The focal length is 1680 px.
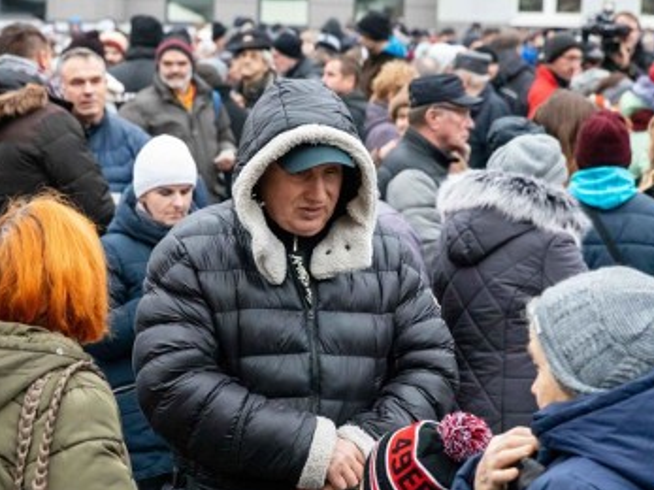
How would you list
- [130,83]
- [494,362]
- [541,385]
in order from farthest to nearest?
1. [130,83]
2. [494,362]
3. [541,385]

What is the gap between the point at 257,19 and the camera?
34504 mm

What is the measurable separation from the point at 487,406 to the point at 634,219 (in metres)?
1.66

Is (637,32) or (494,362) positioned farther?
(637,32)

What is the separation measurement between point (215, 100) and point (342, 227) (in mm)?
6272

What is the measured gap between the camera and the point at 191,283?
4279 millimetres

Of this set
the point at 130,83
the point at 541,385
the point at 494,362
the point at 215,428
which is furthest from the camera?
the point at 130,83

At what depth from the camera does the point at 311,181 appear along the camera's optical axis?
430 cm

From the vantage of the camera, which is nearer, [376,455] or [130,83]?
[376,455]

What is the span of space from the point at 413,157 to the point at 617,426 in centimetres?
457

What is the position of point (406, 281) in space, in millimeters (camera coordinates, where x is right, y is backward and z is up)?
(212, -4492, -98)

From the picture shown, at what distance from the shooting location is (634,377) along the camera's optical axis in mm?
3035

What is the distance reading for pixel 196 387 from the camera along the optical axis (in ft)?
13.7

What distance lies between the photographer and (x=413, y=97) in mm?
7591

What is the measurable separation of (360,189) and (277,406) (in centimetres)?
63

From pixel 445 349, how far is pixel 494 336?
3.96 ft

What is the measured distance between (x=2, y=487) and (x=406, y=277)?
1.41 meters

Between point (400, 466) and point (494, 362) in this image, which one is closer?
point (400, 466)

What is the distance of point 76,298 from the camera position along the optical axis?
3643 mm

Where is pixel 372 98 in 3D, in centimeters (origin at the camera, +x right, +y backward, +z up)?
(32, -1174, 102)

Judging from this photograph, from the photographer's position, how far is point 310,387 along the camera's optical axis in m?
4.27

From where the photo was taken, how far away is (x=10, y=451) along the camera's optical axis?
3.50 m

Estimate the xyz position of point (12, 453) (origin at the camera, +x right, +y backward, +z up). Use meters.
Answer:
(-0.66, -3.49, -0.44)
